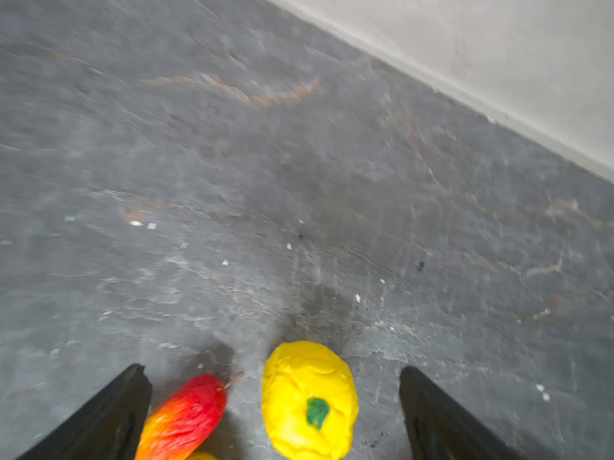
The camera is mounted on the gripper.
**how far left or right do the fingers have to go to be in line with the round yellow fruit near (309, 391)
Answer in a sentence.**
The side offset from the fingertips to the round yellow fruit near (309, 391) works out to 19 millimeters to the right.

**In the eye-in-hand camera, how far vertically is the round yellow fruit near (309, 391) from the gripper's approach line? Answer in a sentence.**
To bring the jaws onto the round yellow fruit near (309, 391) vertically in the wrist view, the gripper should travel 68 millimeters down.

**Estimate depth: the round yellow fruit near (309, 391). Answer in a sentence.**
The range from the camera to the round yellow fruit near (309, 391) is 158 millimeters.

